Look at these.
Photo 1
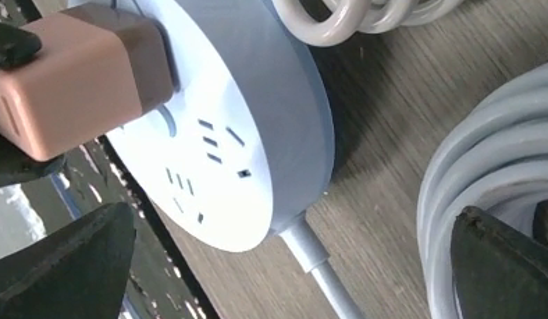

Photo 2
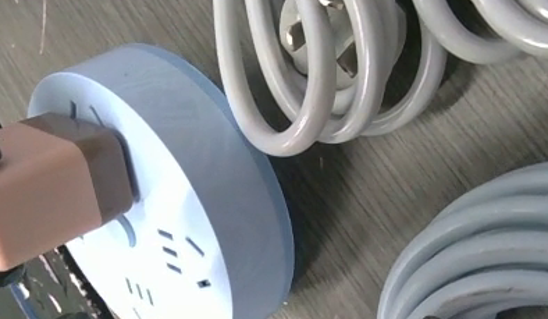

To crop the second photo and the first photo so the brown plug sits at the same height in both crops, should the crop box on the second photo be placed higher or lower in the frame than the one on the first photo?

lower

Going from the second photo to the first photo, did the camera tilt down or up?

down

